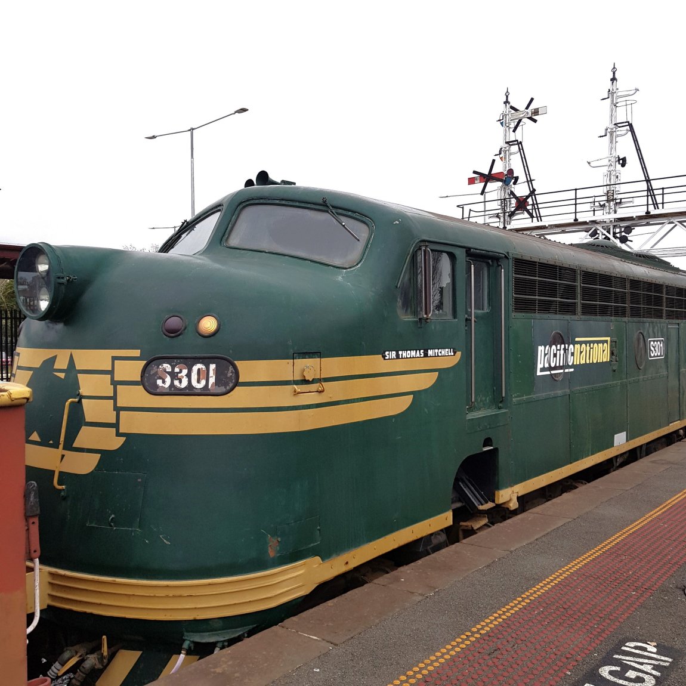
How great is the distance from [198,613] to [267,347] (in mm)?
1423

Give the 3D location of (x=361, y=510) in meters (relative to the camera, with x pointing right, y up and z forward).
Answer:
(0.12, -1.04, 4.27)

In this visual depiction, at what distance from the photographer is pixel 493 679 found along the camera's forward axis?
3.22 m

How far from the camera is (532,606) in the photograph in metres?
4.04

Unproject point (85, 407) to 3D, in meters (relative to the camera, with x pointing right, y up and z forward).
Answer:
(-1.37, -0.34, 3.68)

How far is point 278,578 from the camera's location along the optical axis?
3.74m

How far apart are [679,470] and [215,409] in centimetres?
653

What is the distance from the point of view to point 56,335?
3877mm

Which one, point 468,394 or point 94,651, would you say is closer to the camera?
point 94,651

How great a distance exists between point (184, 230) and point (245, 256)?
1.55 metres

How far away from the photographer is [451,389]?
16.9 feet

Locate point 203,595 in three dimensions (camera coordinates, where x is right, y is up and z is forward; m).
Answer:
(-0.72, -1.31, 3.57)

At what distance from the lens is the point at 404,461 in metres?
4.63

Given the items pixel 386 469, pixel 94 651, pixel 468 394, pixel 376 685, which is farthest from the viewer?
pixel 468 394

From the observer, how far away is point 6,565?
8.70 ft

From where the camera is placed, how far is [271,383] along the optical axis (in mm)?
3693

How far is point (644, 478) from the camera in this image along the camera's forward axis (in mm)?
7668

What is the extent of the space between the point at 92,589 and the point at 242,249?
2320 mm

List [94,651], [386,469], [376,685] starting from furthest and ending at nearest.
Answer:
[386,469] > [94,651] > [376,685]

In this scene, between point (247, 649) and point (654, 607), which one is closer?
point (247, 649)

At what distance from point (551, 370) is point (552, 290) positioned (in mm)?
802

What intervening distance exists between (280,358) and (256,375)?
0.17 metres

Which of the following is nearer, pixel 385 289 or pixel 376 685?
pixel 376 685
